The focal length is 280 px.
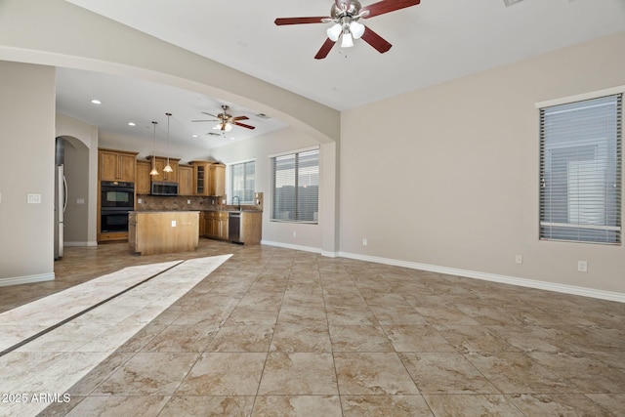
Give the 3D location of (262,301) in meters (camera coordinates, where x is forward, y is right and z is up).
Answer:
(3.12, -0.57, -1.04)

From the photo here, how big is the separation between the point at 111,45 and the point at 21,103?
176 centimetres

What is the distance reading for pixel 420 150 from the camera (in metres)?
4.81

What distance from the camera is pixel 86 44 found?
9.51 ft

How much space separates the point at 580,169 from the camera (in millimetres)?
3492

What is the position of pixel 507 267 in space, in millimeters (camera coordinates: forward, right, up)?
(3943, 2772, -834)

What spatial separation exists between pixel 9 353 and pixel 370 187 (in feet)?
16.6

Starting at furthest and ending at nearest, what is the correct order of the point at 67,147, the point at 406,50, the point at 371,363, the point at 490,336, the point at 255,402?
1. the point at 67,147
2. the point at 406,50
3. the point at 490,336
4. the point at 371,363
5. the point at 255,402

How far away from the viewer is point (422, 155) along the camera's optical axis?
4.79m

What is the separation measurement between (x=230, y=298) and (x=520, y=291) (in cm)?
363

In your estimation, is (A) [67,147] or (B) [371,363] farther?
(A) [67,147]

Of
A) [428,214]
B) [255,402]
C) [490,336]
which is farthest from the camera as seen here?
[428,214]

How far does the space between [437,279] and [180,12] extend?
4.68m

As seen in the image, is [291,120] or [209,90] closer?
[209,90]

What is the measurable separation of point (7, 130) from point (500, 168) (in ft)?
21.8

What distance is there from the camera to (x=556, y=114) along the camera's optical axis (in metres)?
3.65

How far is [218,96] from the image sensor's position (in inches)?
165

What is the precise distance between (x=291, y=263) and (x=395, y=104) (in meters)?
3.54

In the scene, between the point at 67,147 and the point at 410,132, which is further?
the point at 67,147

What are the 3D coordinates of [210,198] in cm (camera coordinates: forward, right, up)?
(1005, -370, 35)

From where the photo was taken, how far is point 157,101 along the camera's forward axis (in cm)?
556

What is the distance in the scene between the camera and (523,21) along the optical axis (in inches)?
120

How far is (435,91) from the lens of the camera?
4645mm
